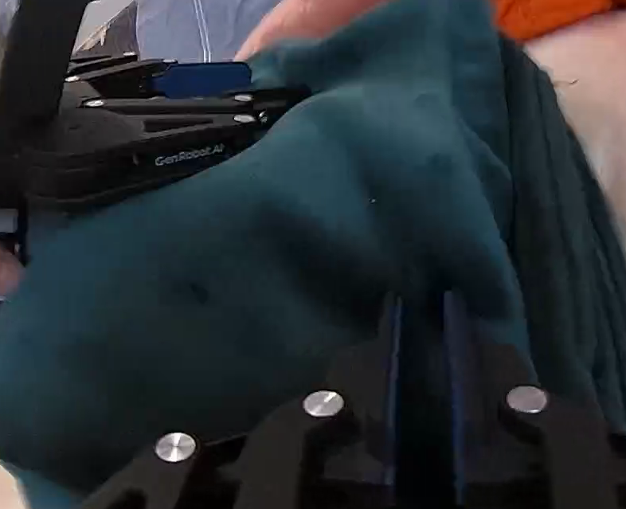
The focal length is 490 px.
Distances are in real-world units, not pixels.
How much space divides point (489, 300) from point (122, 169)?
4.76 inches

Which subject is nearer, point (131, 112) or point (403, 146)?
point (403, 146)

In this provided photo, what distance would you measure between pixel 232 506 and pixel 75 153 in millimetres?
117

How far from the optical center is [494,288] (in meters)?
0.117

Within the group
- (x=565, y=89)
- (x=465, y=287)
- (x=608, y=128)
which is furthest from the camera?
(x=565, y=89)

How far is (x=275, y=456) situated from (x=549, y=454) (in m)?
0.041

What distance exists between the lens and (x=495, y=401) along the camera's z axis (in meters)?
0.080

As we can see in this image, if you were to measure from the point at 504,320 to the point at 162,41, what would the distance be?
4.461 ft

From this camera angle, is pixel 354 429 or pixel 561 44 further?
pixel 561 44

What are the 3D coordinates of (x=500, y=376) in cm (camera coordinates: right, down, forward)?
(3.4, 2.4, 8.6)

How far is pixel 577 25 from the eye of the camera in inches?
10.55

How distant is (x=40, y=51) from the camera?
0.454ft

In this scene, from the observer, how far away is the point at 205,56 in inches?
46.06

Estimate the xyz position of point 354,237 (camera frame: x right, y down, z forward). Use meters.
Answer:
(0.011, -0.004, 0.129)

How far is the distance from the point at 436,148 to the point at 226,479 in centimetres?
10.2

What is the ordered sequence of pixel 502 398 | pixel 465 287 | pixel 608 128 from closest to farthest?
1. pixel 502 398
2. pixel 465 287
3. pixel 608 128

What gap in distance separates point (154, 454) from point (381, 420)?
0.130 ft

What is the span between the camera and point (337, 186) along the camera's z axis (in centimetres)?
13.7

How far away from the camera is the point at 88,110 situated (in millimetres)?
171

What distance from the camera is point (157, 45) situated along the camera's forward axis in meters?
1.252

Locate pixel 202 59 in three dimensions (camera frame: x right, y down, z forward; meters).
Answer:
(-0.304, -0.482, 1.176)

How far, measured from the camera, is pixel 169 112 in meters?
0.190

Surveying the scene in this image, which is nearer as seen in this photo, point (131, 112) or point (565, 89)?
point (131, 112)
